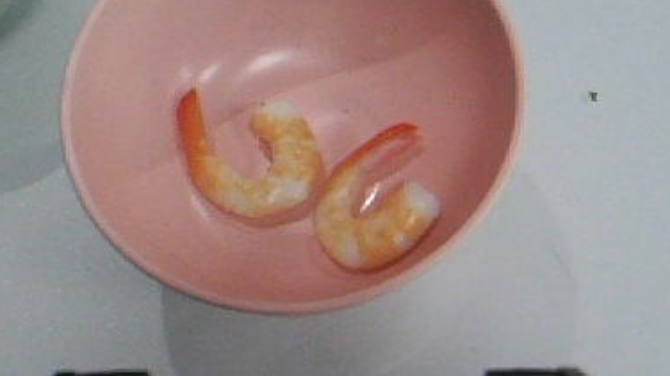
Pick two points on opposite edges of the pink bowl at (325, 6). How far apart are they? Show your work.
Actual size ≈ 13.5 cm
Edge pixels: (63, 106), (521, 106)
Apparent size = 521 − 63 = 458 px
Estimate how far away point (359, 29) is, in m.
0.308
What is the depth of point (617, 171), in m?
0.301
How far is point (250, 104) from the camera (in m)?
0.313
